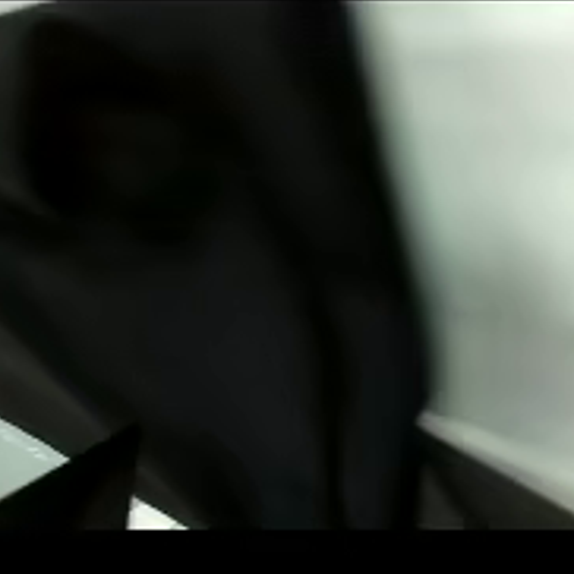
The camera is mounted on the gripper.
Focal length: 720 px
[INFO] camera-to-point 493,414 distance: 0.154 metres.
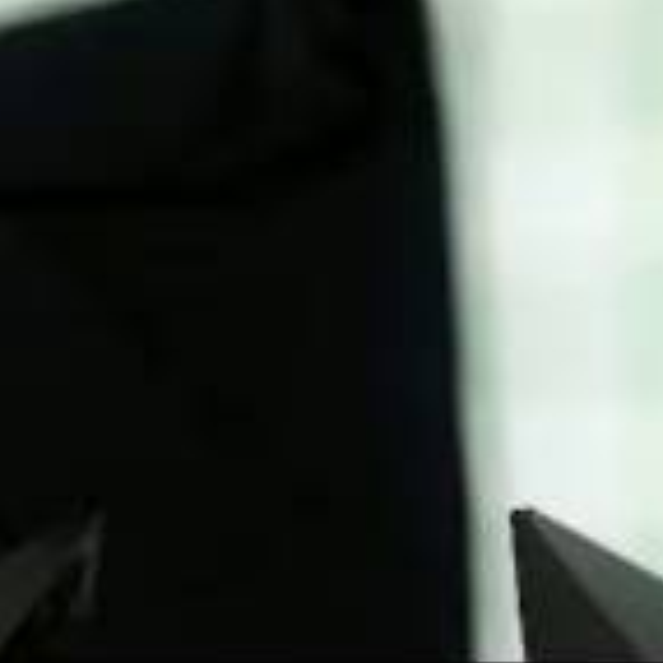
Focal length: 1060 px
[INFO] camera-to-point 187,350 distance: 0.374 metres.
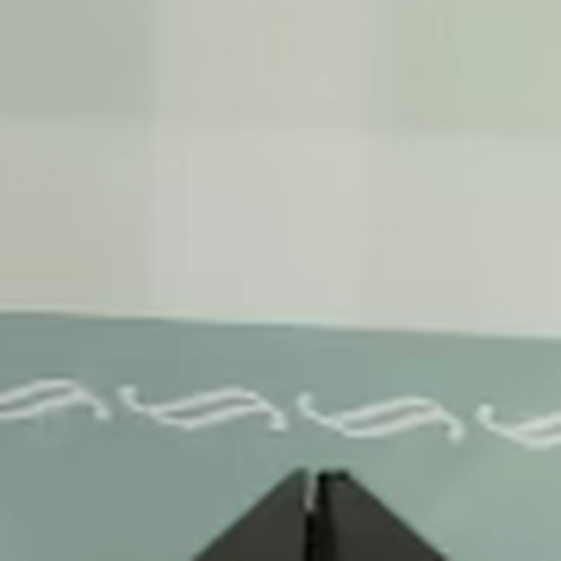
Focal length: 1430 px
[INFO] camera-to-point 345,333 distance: 0.294 metres.
